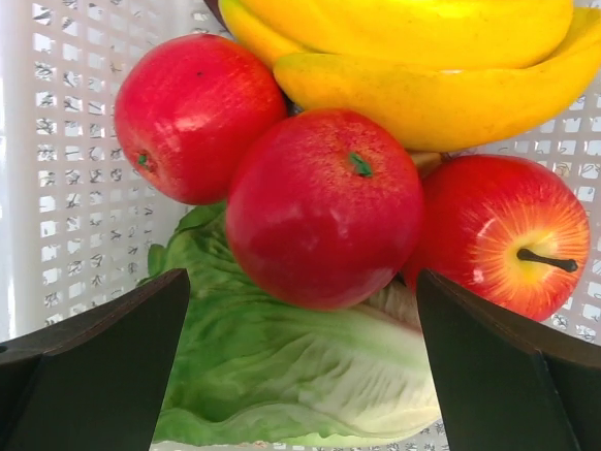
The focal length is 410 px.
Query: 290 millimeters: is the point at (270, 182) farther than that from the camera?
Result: No
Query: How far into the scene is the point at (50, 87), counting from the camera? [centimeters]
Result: About 15.6 centimeters
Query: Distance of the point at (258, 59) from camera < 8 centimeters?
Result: No
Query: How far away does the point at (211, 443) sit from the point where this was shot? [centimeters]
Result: About 16.3 centimeters
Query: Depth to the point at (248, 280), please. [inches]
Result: About 7.2 inches
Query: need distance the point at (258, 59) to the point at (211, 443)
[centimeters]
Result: About 16.8 centimeters
